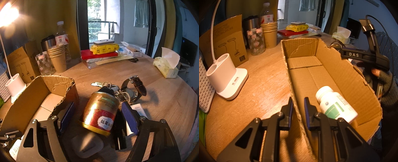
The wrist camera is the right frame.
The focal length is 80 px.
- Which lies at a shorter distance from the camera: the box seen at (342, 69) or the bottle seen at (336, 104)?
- The bottle is closest.
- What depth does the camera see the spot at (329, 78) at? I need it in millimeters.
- The depth is 187 mm.
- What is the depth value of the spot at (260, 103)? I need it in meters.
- Roughly 0.134 m from the viewpoint.
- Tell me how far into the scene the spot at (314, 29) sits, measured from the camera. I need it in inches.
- It's 19.0 in away.
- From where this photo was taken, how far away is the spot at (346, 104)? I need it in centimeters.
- The camera is 9.0 cm from the spot at (346, 104).
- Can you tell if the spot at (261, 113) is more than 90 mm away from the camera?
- Yes
